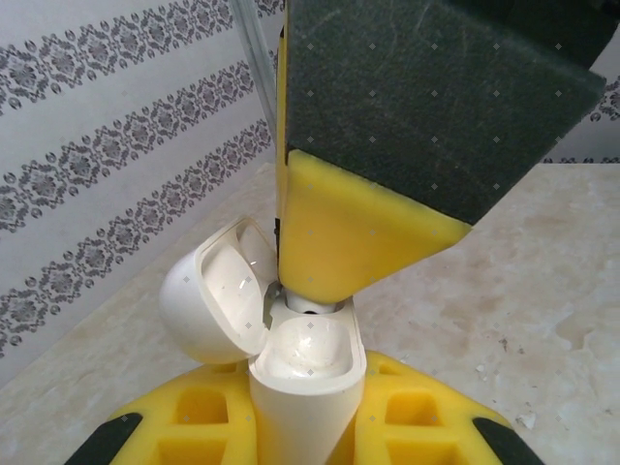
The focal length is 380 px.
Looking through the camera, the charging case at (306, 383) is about 2.5 inches away.
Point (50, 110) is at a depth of 21.1 inches.
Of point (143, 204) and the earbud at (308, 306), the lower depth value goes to the earbud at (308, 306).
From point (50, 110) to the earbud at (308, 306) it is 23.9 inches.
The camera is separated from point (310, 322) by 3.2 inches.
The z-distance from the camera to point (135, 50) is 24.8 inches.
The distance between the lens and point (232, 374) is 3.0 inches.
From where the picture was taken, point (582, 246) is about 17.7 inches away.
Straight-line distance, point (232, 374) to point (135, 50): 27.6 inches.
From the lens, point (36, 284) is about 21.2 inches away.
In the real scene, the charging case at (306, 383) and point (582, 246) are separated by 20.1 inches, point to point.
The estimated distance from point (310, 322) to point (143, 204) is 25.8 inches.
